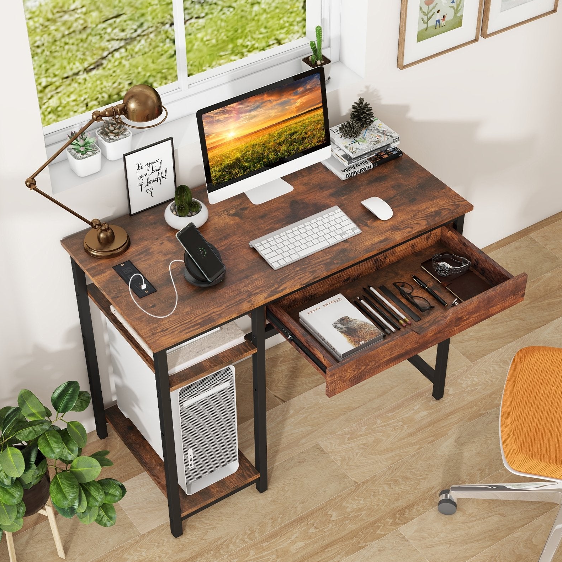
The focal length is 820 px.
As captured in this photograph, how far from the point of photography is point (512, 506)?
8.56 ft

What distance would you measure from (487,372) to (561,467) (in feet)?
2.97

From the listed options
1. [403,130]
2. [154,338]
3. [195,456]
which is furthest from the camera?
[403,130]

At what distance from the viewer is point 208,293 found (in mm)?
2190

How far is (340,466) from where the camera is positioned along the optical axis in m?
2.74

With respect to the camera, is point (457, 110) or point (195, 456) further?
point (457, 110)

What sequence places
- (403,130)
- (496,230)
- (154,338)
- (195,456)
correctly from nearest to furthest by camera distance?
(154,338)
(195,456)
(403,130)
(496,230)

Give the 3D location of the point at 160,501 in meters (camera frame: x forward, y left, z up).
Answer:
(2.64, 0.39, -0.71)

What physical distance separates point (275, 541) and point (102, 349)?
0.85m

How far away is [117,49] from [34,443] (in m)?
1.16

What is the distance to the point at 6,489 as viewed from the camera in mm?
2221

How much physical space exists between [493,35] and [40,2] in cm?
156

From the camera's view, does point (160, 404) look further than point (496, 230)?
No

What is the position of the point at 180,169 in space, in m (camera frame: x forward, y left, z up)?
(2.51, 0.31, 0.34)

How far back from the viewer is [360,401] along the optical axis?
9.66ft

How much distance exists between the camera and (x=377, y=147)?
2.59m

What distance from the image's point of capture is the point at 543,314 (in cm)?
326

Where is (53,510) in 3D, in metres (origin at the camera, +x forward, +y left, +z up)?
(2.63, 0.72, -0.73)

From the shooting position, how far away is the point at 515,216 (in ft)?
11.8

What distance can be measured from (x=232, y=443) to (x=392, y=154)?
104 centimetres

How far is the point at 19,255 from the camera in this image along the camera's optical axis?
2343mm

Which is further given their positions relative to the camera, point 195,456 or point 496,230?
point 496,230

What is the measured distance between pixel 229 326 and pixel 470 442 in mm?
1011
